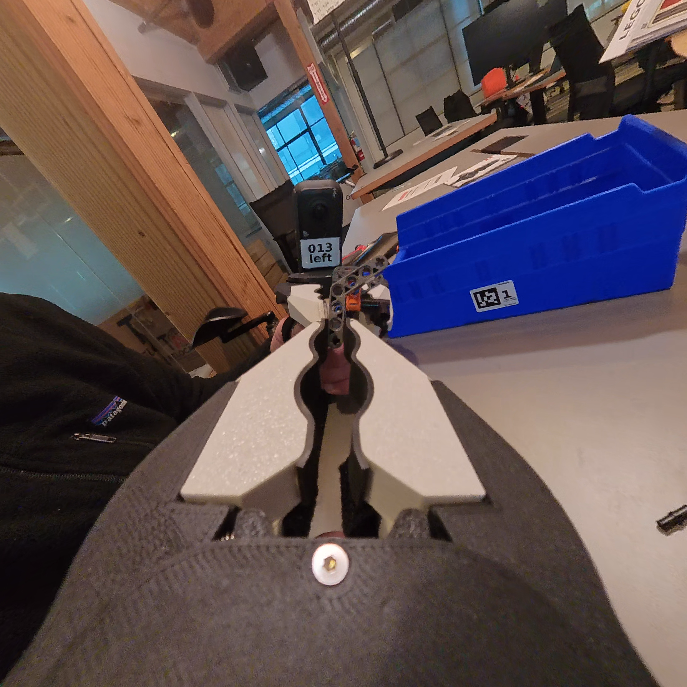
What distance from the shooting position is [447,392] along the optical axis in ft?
0.301

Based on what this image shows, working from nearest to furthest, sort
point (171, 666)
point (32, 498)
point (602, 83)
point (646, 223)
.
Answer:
point (171, 666), point (32, 498), point (646, 223), point (602, 83)

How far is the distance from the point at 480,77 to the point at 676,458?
6.688 metres

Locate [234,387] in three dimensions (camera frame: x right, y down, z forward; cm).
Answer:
(-3.3, 1.3, 9.0)

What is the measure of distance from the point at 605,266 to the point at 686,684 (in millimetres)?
266

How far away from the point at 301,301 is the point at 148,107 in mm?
662

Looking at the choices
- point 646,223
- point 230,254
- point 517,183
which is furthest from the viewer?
point 230,254

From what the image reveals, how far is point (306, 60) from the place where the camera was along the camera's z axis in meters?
4.086

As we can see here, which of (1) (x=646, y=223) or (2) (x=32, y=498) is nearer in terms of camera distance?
(2) (x=32, y=498)

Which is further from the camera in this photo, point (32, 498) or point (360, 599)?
point (32, 498)

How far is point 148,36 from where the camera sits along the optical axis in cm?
322.5

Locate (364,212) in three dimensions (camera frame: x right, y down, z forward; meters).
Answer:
(0.095, -0.624, 1.498)

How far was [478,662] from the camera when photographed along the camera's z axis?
0.040 metres

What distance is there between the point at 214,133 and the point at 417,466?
488.6 centimetres

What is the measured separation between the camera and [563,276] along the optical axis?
0.291m

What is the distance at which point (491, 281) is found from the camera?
1.036 feet

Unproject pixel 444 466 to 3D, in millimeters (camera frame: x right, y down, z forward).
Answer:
(22, 28, 70)

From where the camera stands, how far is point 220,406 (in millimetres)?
83

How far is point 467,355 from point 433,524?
0.285 m

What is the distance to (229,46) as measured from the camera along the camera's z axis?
13.871 ft

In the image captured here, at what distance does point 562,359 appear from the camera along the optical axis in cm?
26.6

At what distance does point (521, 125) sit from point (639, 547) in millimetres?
5395
